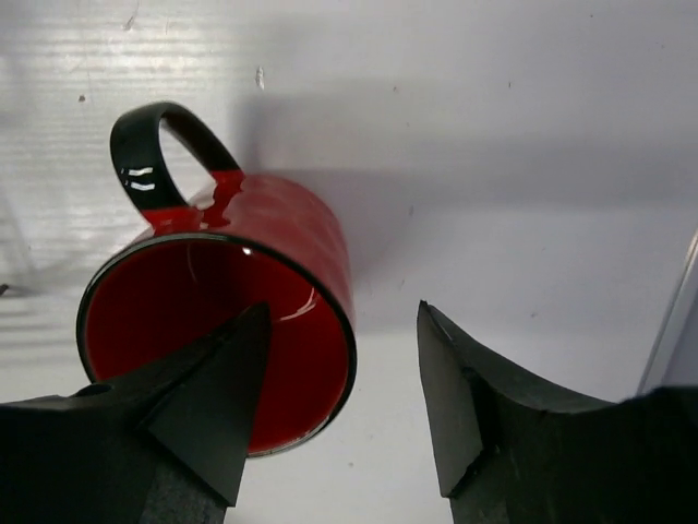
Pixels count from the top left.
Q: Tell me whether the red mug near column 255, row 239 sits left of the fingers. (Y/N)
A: Y
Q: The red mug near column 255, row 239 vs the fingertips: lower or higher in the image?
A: higher
